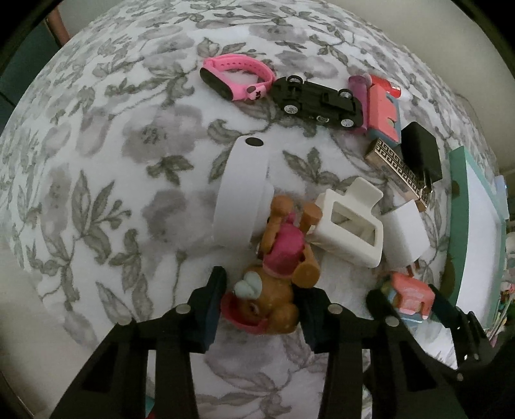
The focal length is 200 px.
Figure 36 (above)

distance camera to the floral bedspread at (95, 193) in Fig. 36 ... 12 centimeters
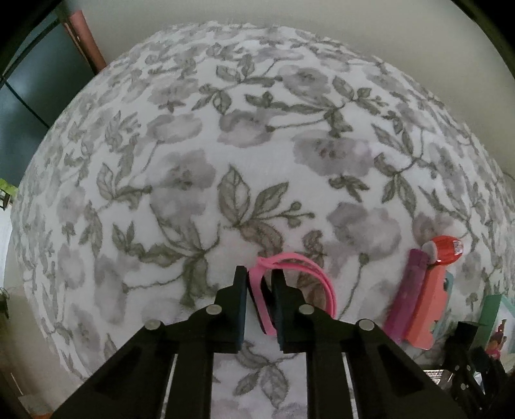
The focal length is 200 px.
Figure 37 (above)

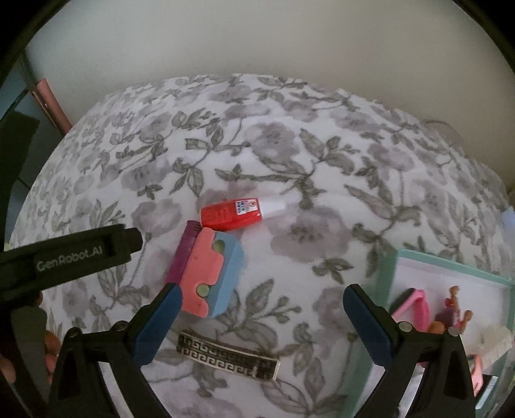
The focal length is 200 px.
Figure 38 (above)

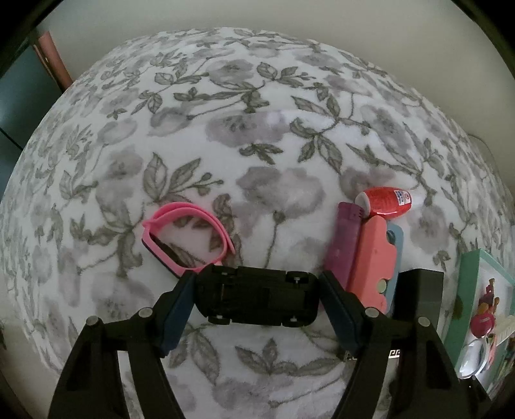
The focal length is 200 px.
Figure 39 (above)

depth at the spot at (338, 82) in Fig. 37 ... 19 centimeters
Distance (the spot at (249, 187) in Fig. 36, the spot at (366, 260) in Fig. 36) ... 8 centimeters
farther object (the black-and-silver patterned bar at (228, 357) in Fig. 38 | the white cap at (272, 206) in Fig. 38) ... the white cap
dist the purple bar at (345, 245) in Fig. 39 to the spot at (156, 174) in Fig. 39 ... 17 centimeters
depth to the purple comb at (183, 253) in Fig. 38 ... 16 centimeters
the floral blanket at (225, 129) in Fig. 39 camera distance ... 17 centimeters
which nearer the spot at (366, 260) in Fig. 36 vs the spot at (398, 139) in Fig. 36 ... the spot at (366, 260) in Fig. 36
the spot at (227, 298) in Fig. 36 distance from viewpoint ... 10 centimeters
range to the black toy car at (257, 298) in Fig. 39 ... 10 centimeters
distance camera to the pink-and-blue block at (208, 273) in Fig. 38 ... 15 centimeters
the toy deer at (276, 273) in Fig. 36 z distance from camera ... 9 centimeters
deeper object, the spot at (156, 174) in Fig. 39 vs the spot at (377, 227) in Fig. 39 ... the spot at (156, 174) in Fig. 39
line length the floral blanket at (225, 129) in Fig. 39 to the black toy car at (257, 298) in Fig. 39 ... 15 centimeters
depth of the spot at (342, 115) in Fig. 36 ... 12 centimeters
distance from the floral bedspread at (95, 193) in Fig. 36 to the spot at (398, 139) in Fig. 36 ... 27 centimeters
